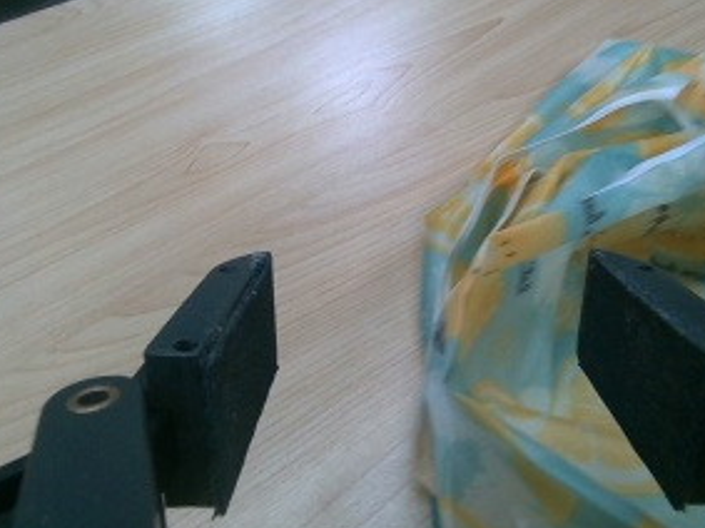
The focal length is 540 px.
Of pixel 13,163 and pixel 437,434, the more distant from the viewpoint is pixel 13,163.
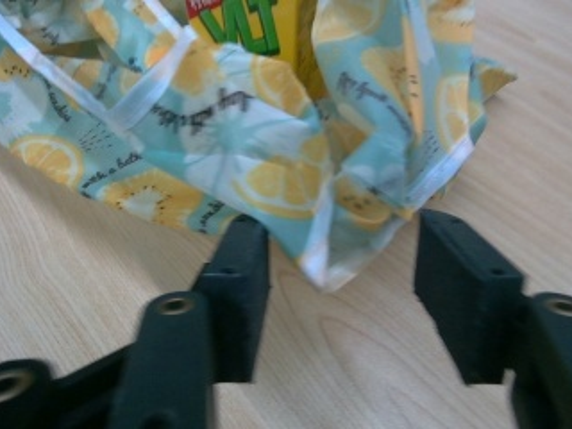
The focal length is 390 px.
Of pixel 419,292 and pixel 63,233, the more distant from the viewpoint is pixel 63,233.
